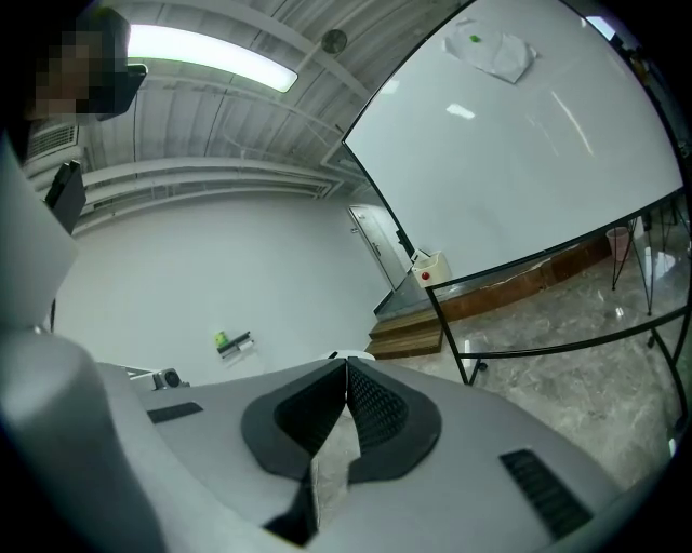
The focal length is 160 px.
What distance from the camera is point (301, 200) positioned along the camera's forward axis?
2.40m

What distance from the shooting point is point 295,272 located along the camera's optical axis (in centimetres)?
184.1

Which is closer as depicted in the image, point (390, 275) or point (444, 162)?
point (444, 162)

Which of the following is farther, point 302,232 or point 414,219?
point 302,232

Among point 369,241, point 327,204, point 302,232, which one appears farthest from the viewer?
point 369,241

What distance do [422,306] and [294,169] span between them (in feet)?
8.00

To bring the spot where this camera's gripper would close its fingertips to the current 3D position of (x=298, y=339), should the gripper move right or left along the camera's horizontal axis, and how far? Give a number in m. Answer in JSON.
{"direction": "left", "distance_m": 0.475}

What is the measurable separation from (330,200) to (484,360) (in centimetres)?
322.3

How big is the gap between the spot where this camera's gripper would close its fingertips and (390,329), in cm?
209.1

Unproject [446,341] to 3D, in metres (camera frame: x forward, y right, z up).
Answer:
(1.458, 1.015, -0.664)

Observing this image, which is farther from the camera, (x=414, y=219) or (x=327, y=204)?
(x=327, y=204)

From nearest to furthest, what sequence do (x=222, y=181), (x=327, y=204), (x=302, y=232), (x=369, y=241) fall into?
(x=222, y=181) < (x=302, y=232) < (x=327, y=204) < (x=369, y=241)

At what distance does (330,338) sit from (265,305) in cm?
80.7

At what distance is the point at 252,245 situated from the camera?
5.236 ft

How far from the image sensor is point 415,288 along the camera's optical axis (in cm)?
269.2

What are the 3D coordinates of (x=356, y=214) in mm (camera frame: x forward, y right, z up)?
(3348, 199, 1345)

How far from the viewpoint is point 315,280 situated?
198.4 centimetres

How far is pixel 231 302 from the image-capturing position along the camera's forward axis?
1.26m

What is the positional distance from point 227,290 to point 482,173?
1.82m

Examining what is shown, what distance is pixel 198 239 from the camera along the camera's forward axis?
1222mm

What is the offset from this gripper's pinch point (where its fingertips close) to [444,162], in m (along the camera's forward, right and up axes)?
(0.369, 0.369, 0.478)

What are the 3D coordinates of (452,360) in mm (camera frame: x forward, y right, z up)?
(1212, 940, -742)

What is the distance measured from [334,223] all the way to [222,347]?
7.827 ft

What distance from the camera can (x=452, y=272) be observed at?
635mm

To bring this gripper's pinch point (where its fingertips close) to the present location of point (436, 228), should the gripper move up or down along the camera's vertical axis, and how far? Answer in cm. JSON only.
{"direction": "up", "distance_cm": 25.6}

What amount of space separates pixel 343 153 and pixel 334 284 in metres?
2.10

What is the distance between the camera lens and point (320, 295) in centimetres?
194.9
